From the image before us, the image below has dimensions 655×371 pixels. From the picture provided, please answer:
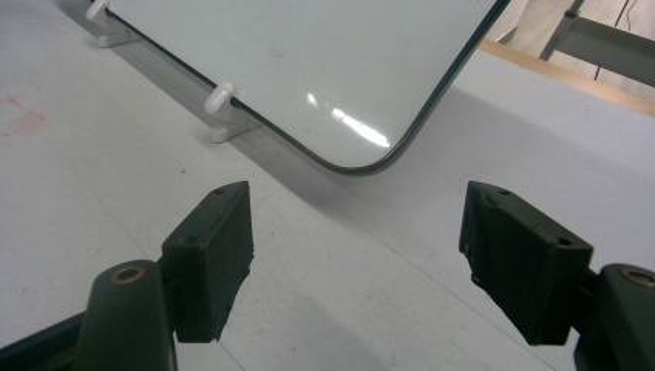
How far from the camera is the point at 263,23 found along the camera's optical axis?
213 millimetres

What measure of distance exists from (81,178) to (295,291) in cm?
14.2

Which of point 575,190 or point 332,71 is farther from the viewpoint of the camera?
point 575,190

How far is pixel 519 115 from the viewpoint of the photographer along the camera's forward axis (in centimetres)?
29.1

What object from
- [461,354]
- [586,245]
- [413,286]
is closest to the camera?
[586,245]

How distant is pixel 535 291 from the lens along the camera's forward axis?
0.071 meters

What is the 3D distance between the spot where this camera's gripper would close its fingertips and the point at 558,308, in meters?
0.061

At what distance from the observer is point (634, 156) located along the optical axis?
26.9 cm

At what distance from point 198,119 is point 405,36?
0.151 m

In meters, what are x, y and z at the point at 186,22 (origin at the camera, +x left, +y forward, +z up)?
(0.101, 0.239, 0.116)

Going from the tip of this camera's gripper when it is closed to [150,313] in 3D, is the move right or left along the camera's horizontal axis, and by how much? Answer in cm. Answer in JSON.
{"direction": "left", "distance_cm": 3.8}

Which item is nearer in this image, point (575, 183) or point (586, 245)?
point (586, 245)

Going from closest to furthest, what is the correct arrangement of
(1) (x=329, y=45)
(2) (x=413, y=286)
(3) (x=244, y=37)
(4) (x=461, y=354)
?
(4) (x=461, y=354)
(2) (x=413, y=286)
(1) (x=329, y=45)
(3) (x=244, y=37)

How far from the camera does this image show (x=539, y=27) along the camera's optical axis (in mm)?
2185

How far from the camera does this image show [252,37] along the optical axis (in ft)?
0.701

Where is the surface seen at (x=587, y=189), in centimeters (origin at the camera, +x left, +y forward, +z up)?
(-18.4, 23.5, -0.3)

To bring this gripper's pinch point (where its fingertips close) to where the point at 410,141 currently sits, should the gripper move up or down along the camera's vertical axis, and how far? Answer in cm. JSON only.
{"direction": "up", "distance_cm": 2.8}

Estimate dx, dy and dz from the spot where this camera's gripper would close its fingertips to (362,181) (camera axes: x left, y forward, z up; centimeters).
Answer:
(-1.4, 10.2, 0.9)

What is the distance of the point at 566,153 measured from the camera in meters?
0.260

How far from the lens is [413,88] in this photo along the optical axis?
0.557 ft

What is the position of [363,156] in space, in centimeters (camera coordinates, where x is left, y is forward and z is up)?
(-1.9, 17.3, 1.4)

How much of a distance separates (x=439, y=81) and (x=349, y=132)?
0.167 ft

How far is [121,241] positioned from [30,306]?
0.137 feet

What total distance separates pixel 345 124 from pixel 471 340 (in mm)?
121

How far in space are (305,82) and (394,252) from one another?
10.8 centimetres

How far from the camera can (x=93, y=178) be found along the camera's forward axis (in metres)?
0.194

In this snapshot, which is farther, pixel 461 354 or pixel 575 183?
pixel 575 183
